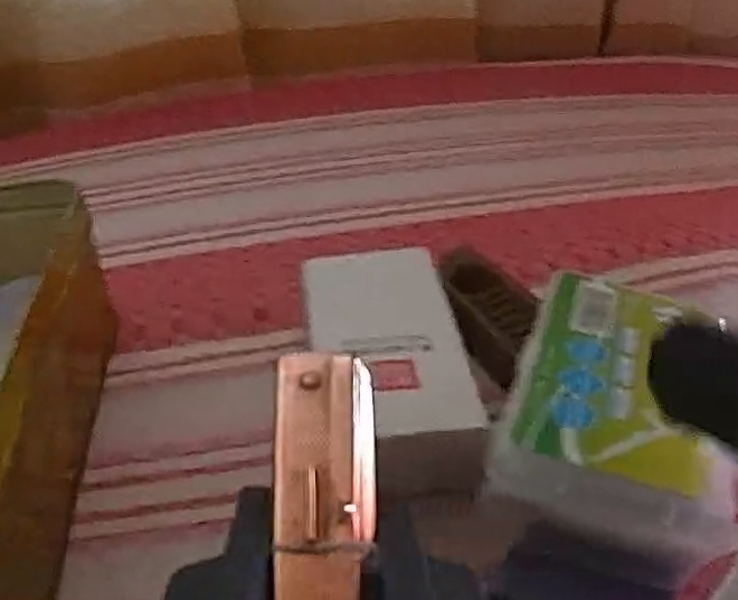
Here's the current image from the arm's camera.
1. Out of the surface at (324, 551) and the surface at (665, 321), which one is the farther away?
surface at (665, 321)
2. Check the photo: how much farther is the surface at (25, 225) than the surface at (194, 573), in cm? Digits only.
11.7
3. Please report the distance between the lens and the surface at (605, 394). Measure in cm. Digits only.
14.2
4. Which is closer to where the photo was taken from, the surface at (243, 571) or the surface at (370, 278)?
surface at (243, 571)
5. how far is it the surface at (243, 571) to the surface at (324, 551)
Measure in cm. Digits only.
1.4
